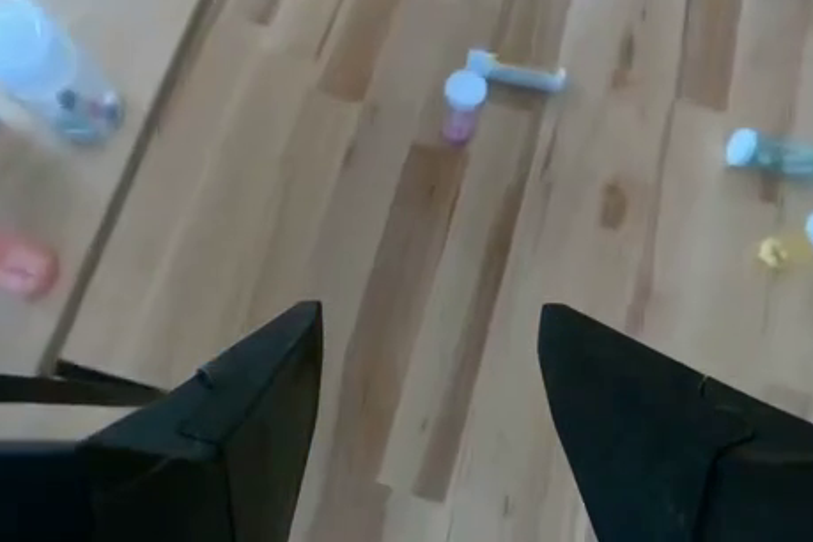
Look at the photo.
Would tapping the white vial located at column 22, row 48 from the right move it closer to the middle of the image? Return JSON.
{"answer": "no"}

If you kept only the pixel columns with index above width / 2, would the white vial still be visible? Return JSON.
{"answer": "no"}

